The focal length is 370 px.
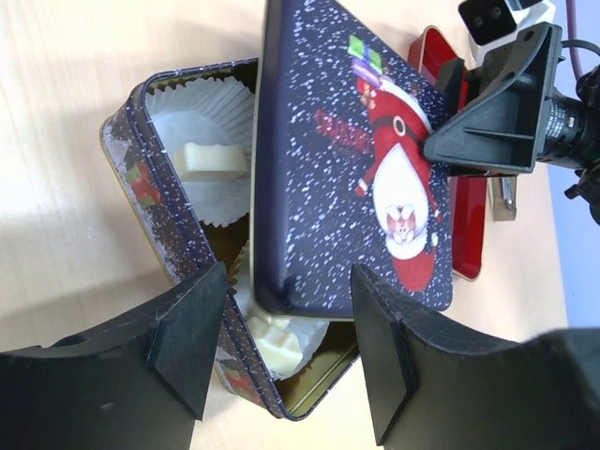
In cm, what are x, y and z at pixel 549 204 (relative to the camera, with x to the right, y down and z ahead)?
(46.1, -4.7, 67.7)

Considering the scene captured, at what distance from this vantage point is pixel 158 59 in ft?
0.635

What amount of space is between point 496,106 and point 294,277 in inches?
7.60

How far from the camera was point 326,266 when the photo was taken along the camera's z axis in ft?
0.568

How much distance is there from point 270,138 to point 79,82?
0.093m

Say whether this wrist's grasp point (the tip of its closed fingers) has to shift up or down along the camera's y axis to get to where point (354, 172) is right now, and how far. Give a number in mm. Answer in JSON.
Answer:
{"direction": "up", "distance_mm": 46}

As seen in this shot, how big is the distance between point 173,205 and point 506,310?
0.498m

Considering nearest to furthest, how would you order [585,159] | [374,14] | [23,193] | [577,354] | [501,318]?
[577,354] → [23,193] → [585,159] → [374,14] → [501,318]

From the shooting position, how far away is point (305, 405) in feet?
0.609

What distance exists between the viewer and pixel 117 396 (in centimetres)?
6.5

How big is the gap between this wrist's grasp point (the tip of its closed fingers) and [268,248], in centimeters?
1.3

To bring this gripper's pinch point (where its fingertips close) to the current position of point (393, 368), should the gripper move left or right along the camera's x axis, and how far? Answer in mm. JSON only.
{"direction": "right", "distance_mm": 27}

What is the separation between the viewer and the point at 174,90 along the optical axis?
0.165m

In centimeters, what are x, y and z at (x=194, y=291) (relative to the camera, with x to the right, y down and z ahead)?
(-3.3, 1.8, 11.1)

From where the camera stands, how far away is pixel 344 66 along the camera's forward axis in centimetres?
19.5

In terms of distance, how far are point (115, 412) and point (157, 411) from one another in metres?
0.019

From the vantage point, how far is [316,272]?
16.8 cm

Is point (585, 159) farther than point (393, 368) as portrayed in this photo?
Yes

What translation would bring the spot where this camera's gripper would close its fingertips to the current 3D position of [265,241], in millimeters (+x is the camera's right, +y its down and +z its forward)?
(-10, -12, 7)

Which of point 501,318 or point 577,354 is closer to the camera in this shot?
point 577,354

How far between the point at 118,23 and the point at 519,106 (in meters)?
0.253

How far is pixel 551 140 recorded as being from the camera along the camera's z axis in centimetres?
28.3

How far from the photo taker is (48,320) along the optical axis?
154mm

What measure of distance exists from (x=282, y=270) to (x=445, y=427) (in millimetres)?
101

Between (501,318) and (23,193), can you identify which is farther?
(501,318)

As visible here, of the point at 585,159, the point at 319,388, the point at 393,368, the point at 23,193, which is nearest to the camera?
the point at 393,368

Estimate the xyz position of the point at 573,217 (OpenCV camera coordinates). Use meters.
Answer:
(0.506, -0.023, 0.678)
